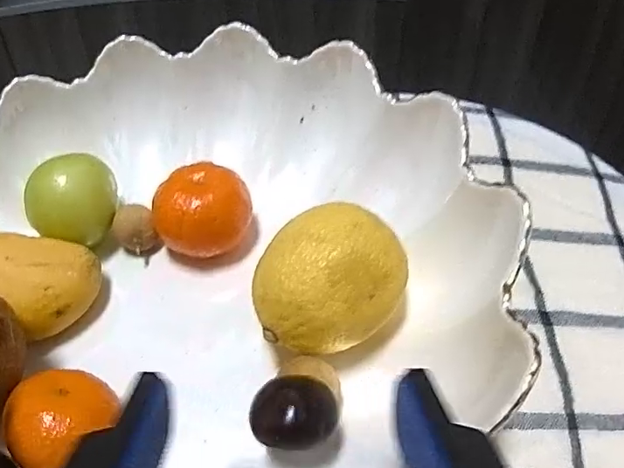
The picture puts the lemon at a depth of 7 inches.
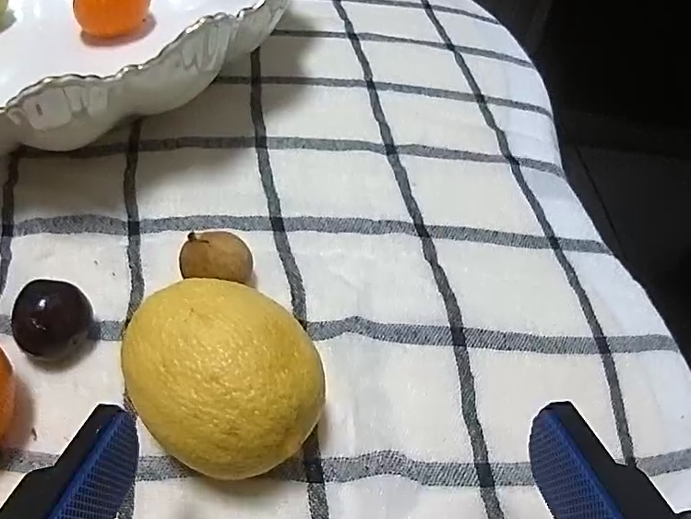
The picture puts the lemon at a depth of 5 inches.
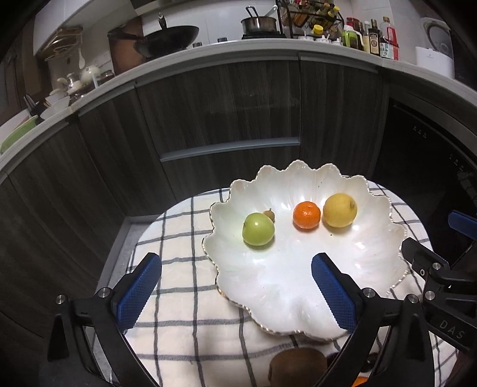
The picture puts the small brown fruit at a depth of 11 inches.
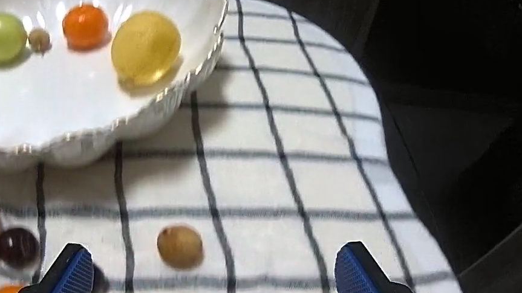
The picture puts the white scalloped bowl at a depth of 11 inches.
